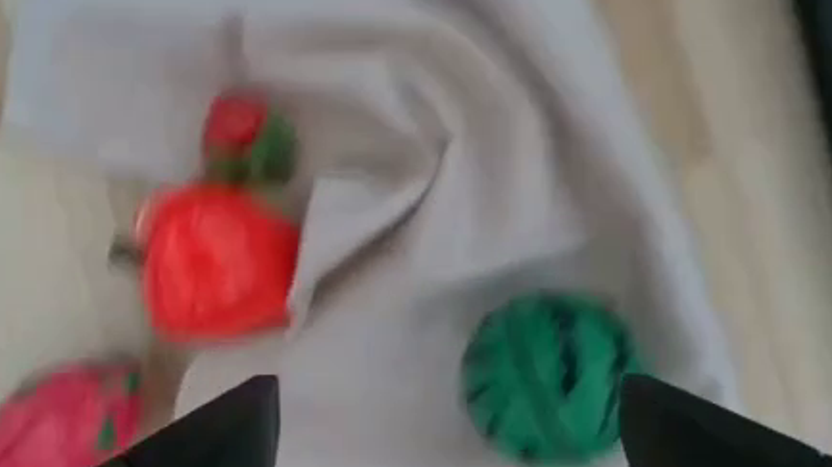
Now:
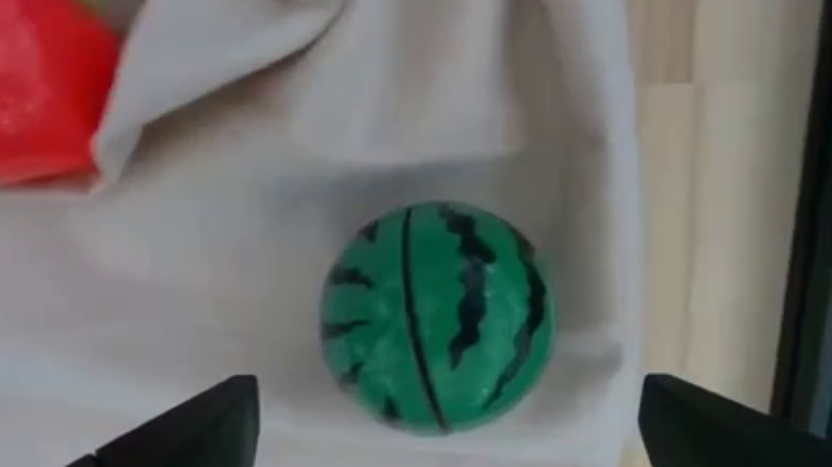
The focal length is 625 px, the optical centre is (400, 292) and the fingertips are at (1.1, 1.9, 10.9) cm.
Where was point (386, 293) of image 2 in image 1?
[503, 359]
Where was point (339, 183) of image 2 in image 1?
[457, 292]
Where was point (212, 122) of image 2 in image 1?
[364, 268]
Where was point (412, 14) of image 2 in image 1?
[484, 164]
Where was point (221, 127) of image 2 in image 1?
[370, 271]
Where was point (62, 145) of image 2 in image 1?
[267, 306]
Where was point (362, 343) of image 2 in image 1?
[496, 402]
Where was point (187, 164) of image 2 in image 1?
[351, 302]
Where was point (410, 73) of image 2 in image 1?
[490, 203]
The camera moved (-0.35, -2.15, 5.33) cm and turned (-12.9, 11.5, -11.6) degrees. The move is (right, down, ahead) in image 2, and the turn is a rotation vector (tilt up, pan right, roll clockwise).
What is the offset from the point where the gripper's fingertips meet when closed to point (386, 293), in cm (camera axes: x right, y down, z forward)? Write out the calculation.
Same point in image 1: (503, 359)
Lens distortion: small
With the camera's turn undone = (503, 359) rotated by (12.9, -11.5, 11.6) degrees = (376, 225)
Disparity in y = 225 - 293 = -68 px
Pixels from centre = 225 - 292 = -67 px
Depth = (focal length * move down - pixels from centre * move ahead) / disparity = (625 * (-2.15) - (-67) * 5.33) / (-68) = (-1343.75 - (-357.11)) / (-68) = -986.64 / (-68) = 14.5 cm
Right of the camera = (x - centre x) * depth / focal length = (386 - 400) * 14.5 / 625 = -0.3 cm
Down from the camera = (y - centre y) * depth / focal length = (293 - 292) * 14.5 / 625 = 0.0 cm
Offset = (right, down, depth) - fingertips = (-0.3, 0.0, 14.5) - (1.1, 1.9, 10.9) = (-1.4, -1.9, 3.6) cm
Would the fingertips close on that exact spot? no
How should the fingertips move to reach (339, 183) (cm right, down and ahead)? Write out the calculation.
Same point in image 1: (457, 292)
Lens distortion: small
With the camera's turn undone = (457, 292) rotated by (12.9, -11.5, 11.6) degrees = (345, 148)
Disparity in y = 148 - 183 = -35 px
Pixels from centre = 148 - 292 = -144 px
Depth = (focal length * move down - pixels from centre * move ahead) / disparity = (625 * (-2.15) - (-144) * 5.33) / (-35) = (-1343.75 - (-767.52)) / (-35) = -576.23 / (-35) = 16.5 cm
Right of the camera = (x - centre x) * depth / focal length = (339 - 400) * 16.5 / 625 = -1.6 cm
Down from the camera = (y - centre y) * depth / focal length = (183 - 292) * 16.5 / 625 = -2.9 cm
Offset = (right, down, depth) - fingertips = (-1.6, -2.9, 16.5) - (1.1, 1.9, 10.9) = (-2.7, -4.8, 5.6) cm
Would the fingertips close on that exact spot? no
